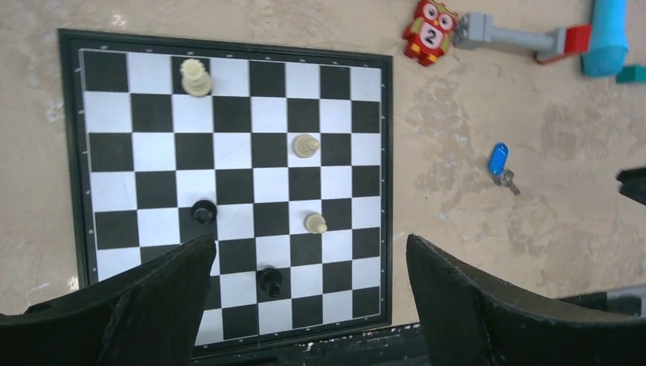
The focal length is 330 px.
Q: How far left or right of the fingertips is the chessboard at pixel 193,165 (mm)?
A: 122 mm to the left.
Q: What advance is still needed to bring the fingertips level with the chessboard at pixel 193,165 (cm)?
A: 14.5 cm.
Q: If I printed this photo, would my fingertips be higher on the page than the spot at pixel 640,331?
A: Yes.
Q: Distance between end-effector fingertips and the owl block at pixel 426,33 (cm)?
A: 33.2 cm.
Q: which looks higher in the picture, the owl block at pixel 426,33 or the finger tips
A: The owl block at pixel 426,33.
